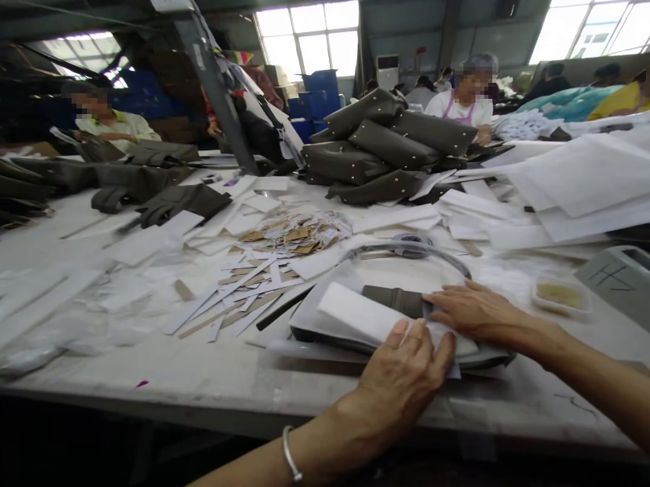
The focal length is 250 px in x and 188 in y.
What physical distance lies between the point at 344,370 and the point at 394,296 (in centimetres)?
15.9

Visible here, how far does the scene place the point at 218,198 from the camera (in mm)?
818

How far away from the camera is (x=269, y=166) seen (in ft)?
3.350

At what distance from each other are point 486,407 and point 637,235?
1.631 feet

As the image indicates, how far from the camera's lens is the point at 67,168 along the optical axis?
128.3cm

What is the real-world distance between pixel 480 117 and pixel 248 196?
1.436 m

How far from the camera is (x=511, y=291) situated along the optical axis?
1.441 ft

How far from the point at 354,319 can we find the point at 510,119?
1.687 m

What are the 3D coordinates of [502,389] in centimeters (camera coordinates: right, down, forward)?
(23.1, 25.0, 30.7)

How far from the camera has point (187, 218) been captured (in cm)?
75.5

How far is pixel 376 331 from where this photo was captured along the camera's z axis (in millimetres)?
326

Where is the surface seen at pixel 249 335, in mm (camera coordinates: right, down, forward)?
(-123, 208, 453)

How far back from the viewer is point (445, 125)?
2.257ft

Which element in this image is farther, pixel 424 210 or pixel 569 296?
pixel 424 210

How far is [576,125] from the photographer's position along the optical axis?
78.6cm

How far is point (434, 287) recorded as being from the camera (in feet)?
1.450

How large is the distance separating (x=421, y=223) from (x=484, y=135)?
1.223 m

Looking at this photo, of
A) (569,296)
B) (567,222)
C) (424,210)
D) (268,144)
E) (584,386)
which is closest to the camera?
(584,386)

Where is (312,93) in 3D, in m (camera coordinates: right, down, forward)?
(-0.193, -3.197, 3.847)

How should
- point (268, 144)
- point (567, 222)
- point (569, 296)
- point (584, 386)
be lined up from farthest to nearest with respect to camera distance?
point (268, 144) > point (567, 222) > point (569, 296) > point (584, 386)

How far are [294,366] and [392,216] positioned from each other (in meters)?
0.506

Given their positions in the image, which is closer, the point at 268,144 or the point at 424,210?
the point at 424,210

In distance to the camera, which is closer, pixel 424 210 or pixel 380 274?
pixel 380 274
